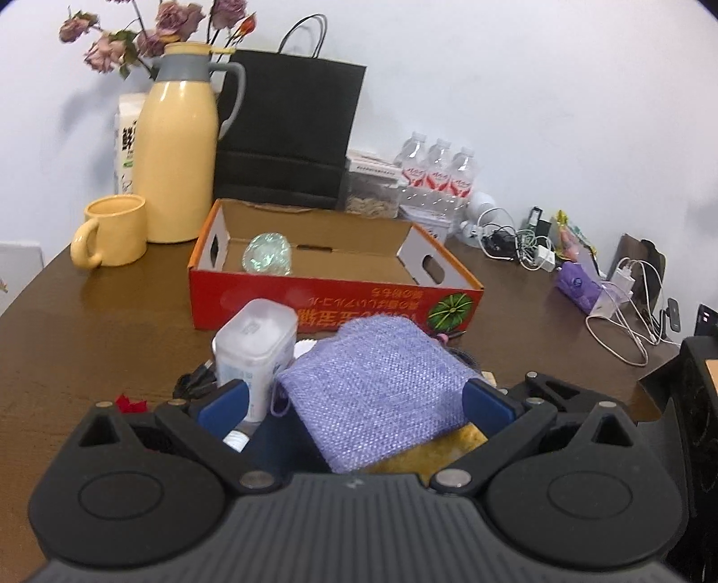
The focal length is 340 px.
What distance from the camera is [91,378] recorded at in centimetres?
22.7

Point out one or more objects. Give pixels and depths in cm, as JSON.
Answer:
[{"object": "red cardboard box", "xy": [332, 287], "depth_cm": 32.5}, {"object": "white plastic bottle", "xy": [253, 354], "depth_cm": 20.3}, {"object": "pouch", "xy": [372, 395], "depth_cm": 16.4}]

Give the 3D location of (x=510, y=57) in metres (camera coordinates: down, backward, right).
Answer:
(-0.589, -0.596, 0.375)

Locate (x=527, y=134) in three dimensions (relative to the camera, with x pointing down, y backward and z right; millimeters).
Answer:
(-429, -716, 447)

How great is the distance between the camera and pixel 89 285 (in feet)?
1.075

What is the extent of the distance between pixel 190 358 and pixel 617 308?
816 millimetres

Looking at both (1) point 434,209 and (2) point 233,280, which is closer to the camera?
(2) point 233,280

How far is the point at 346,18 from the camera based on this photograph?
0.517m

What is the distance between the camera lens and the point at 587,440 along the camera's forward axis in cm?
6.4

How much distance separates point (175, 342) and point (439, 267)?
0.362m

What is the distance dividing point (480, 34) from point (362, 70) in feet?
1.177

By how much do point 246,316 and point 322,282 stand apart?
0.106 metres

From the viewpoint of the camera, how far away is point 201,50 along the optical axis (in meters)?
0.342

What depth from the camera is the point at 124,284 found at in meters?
0.349

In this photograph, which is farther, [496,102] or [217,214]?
[496,102]

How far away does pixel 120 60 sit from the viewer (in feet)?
1.113

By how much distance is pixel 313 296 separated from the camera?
0.326 meters

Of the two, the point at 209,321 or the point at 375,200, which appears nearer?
the point at 209,321
